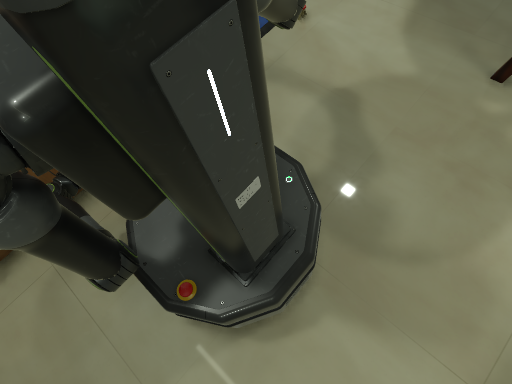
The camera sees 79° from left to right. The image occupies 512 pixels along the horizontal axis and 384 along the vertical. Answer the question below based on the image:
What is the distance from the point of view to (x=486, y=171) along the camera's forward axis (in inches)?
40.62

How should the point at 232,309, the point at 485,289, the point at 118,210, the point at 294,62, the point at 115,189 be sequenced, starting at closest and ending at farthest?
the point at 115,189, the point at 118,210, the point at 232,309, the point at 485,289, the point at 294,62

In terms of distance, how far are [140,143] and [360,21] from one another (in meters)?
1.503

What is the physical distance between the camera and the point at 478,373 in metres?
0.798

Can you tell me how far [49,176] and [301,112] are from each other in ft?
3.062

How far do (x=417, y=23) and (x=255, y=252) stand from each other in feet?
4.433

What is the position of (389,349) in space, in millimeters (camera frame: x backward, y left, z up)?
(-844, -365, -431)

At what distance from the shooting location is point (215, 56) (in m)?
0.230

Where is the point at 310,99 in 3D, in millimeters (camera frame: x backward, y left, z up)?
(-1255, -222, 376)

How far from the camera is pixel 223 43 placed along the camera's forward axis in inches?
9.01

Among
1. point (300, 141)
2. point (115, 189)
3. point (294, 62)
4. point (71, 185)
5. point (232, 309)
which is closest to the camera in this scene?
point (115, 189)

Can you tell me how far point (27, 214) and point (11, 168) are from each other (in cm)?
7.3

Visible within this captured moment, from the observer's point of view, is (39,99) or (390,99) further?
(390,99)

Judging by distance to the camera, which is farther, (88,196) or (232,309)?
(88,196)

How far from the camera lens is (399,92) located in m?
1.216

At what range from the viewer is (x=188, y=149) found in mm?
274

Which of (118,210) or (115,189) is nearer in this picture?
(115,189)

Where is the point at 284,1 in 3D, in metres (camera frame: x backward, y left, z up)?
(-0.661, -0.061, 0.408)

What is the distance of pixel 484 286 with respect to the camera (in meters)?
0.883

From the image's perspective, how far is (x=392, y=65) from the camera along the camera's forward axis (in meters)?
1.281

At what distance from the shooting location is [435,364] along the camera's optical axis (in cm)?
81.7

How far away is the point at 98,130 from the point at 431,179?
1.043 meters

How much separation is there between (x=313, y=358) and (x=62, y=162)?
0.810 metres
